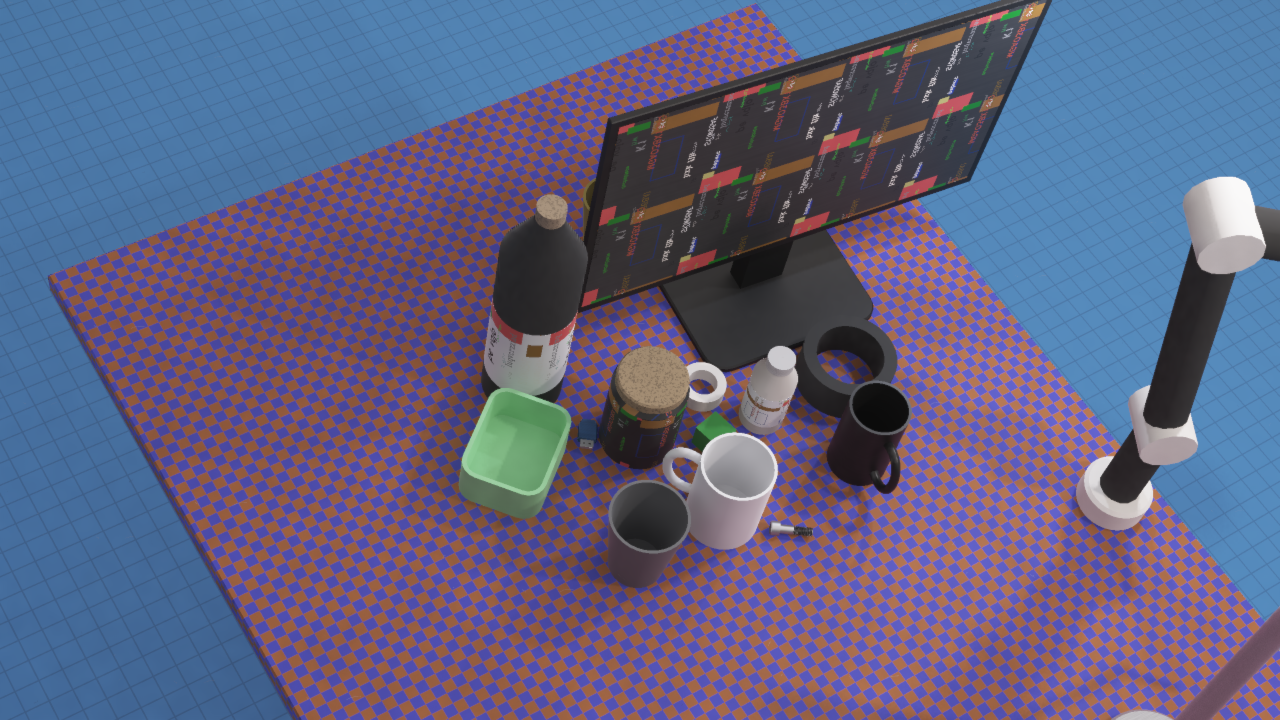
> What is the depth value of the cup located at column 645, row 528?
2.04 m.
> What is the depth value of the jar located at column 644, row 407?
2.00 m.
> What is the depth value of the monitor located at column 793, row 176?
2.07 m.
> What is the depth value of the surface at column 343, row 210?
2.24 m.
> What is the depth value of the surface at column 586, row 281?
2.05 m.
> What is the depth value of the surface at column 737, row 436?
2.02 m.
